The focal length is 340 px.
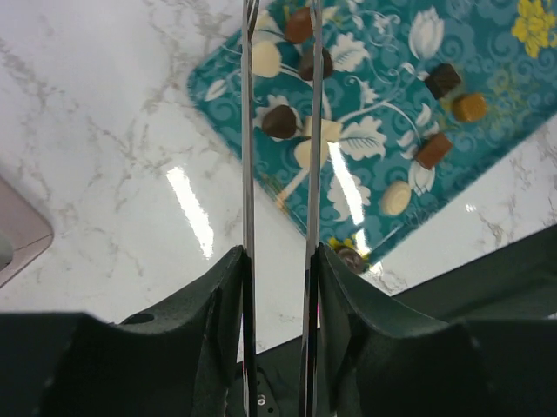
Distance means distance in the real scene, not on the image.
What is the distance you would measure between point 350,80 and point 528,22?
0.653 ft

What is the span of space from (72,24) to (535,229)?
0.534 m

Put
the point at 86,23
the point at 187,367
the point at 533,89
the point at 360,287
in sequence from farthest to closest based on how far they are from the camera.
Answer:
the point at 533,89, the point at 86,23, the point at 360,287, the point at 187,367

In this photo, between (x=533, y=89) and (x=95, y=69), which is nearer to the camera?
(x=95, y=69)

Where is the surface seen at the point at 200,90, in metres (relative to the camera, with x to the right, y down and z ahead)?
(-0.078, -0.113, 0.322)

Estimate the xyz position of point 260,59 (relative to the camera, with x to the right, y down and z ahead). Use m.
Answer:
(-0.020, -0.136, 0.307)

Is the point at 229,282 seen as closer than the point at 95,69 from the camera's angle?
Yes

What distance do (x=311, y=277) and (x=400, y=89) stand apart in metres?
0.279

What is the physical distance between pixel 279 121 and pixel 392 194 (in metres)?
0.139

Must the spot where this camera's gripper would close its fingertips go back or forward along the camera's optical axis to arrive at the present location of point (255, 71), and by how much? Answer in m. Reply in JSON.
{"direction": "forward", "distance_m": 0.160}

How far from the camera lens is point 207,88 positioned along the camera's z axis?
12.68 inches

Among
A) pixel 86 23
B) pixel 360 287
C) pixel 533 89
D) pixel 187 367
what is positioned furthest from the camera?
pixel 533 89

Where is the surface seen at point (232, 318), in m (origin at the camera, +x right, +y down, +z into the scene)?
(-0.016, 0.033, 0.105)

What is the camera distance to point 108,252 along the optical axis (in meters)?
0.343

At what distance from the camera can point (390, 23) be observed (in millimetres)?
332

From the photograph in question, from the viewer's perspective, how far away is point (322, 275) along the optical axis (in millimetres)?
120

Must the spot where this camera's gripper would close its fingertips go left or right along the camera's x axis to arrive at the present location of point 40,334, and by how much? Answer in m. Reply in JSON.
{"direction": "left", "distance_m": 0.023}

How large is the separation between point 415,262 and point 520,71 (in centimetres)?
23.3

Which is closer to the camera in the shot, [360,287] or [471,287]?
[360,287]

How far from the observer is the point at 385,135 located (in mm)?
352

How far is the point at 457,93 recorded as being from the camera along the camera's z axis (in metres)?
0.353

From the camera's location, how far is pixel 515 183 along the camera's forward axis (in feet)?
1.272

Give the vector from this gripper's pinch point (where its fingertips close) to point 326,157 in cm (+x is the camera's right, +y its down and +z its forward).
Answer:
(4.4, -6.9, 18.3)

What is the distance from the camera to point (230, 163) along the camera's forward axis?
1.122ft

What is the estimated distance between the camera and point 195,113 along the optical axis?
32.8cm

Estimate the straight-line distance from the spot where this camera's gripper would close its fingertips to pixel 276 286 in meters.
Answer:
0.233

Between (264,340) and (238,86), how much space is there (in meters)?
0.272
